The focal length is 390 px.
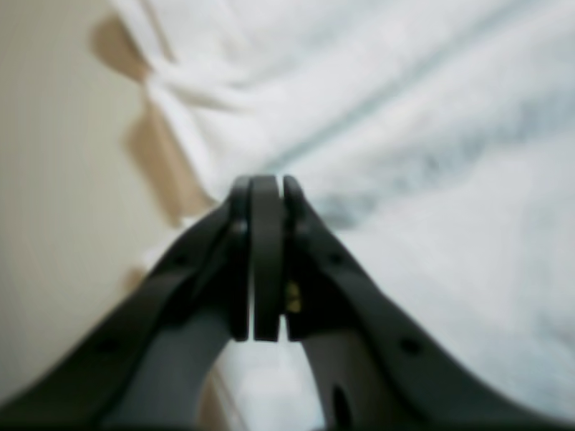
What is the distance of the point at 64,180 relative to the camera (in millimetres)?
189

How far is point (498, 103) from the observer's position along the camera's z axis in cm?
16.3

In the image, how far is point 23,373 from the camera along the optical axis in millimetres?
189

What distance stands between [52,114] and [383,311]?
195mm

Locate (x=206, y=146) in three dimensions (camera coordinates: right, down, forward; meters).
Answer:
(-0.038, -0.032, 0.180)

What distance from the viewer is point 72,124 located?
19.0 centimetres

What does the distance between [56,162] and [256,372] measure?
0.143 meters

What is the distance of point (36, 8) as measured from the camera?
0.198 meters

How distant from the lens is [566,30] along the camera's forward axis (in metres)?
0.159

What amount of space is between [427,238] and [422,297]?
0.026 metres

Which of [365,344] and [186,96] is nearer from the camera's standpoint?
[365,344]

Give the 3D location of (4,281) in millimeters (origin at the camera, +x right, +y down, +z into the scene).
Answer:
(-147, 35, 192)

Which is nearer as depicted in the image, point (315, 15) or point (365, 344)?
point (365, 344)

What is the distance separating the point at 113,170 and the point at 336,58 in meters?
0.117

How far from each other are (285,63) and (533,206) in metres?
0.121

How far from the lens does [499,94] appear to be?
163mm

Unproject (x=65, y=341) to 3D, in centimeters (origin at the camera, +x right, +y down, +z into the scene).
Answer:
(-11.0, 6.2, 18.4)

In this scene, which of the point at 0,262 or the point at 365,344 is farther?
the point at 0,262

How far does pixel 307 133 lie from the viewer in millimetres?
175

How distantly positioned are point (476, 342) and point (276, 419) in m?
0.092

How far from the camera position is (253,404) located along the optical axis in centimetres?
17.5
